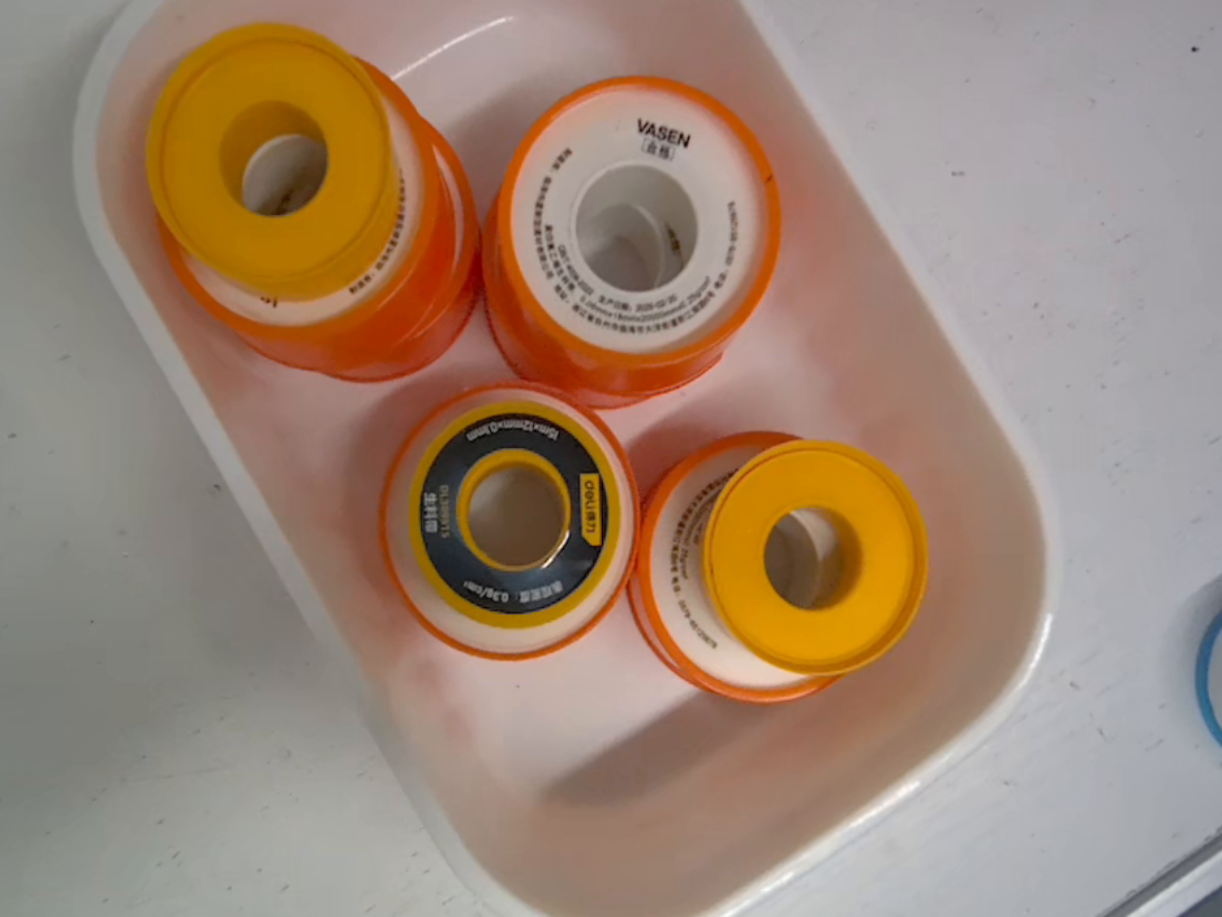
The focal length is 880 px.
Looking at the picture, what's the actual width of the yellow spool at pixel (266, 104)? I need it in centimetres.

5.8 centimetres.

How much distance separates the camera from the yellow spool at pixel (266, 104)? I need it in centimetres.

20.5 centimetres.

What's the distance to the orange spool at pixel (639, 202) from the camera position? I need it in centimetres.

23.0 centimetres.

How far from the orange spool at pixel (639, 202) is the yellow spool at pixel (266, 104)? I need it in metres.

0.094 metres.

